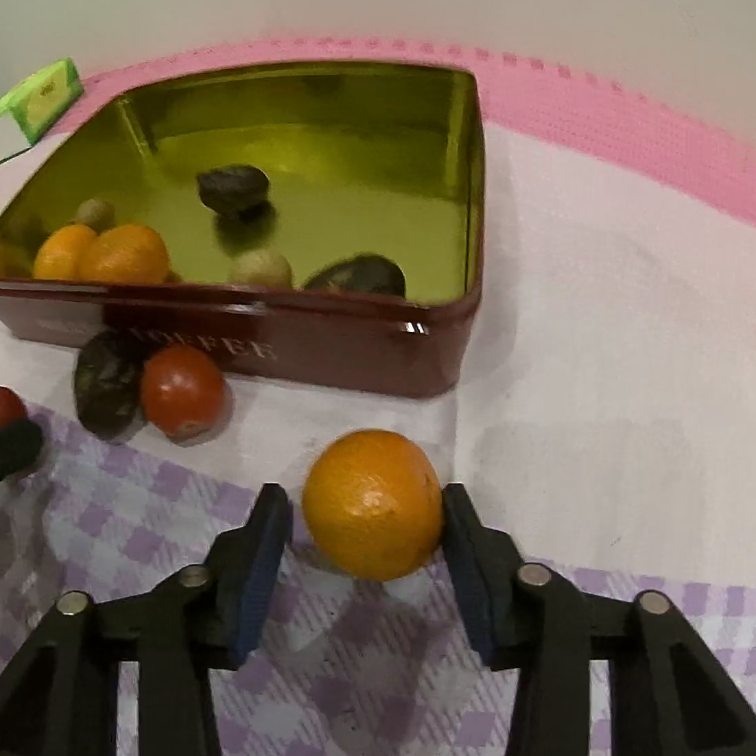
Operator: If the photo is rotated 90 degrees clockwise, which ends up farther right: the small red tomato at pixel [182, 394] or the orange at pixel [372, 511]?
Robot: the small red tomato
Operator: After exchanging the two side halves of this picture, would the right half contain the small red tomato at pixel [182, 394]?
Robot: yes
Operator: Would moving the small red tomato at pixel [182, 394] a bit to the right, as the camera sees it, bring it sideways closer to the dark wrinkled fruit at pixel [369, 273]?
Robot: yes
